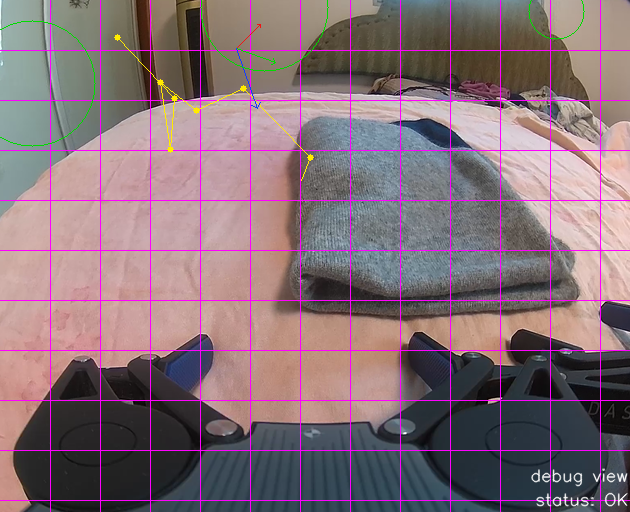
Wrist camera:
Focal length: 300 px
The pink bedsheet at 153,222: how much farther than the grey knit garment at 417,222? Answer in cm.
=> ~3.8 cm.
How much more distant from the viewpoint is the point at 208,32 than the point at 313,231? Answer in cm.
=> ~94.5 cm.
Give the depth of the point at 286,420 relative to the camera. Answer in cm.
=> ~12.2 cm.
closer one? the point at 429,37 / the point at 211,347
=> The point at 211,347.
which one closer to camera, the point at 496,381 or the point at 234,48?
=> The point at 496,381.
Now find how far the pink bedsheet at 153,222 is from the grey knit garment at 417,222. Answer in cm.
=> ~21.8 cm.
